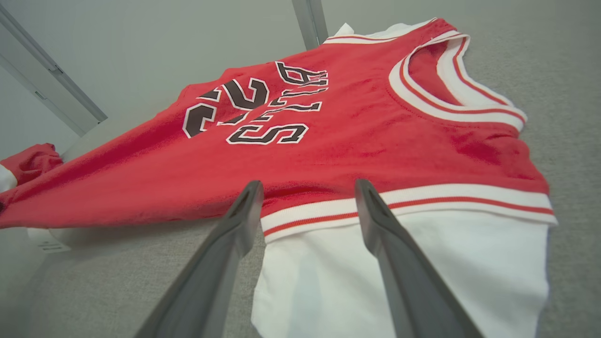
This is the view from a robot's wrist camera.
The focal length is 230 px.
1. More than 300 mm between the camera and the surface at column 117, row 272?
No.
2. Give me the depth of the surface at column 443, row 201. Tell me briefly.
Looks like 128 mm.
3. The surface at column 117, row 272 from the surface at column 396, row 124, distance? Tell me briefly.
Looks like 256 mm.
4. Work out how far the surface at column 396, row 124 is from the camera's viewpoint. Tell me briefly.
Roughly 179 mm.
